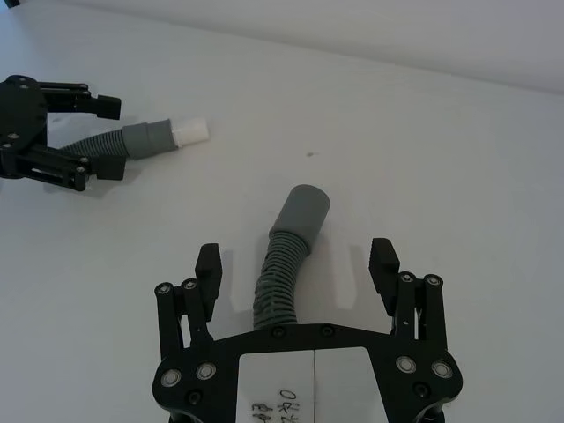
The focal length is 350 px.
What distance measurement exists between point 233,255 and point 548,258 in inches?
7.83

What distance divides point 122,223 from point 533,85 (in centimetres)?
39.8

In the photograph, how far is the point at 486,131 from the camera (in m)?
0.281

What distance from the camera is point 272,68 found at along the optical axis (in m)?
0.353

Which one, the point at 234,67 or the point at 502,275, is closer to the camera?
the point at 502,275

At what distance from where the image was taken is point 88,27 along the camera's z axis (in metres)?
0.429

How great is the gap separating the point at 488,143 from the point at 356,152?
105 mm

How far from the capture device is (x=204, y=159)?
11.08 inches

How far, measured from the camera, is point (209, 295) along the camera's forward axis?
0.494 feet

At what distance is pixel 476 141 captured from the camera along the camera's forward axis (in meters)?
0.275

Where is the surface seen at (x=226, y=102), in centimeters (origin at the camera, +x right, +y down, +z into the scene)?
(-5.3, -10.1, 32.2)

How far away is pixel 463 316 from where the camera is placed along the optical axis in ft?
0.646

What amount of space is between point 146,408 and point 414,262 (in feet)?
0.572

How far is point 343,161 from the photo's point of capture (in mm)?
270

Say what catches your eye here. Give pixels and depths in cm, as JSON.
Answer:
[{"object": "longer pipe", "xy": [275, 286], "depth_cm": 17.1}]

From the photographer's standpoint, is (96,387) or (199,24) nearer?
(96,387)

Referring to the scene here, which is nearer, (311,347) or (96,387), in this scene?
(311,347)

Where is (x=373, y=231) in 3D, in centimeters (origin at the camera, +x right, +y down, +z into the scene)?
(6.0, 1.4, 23.3)
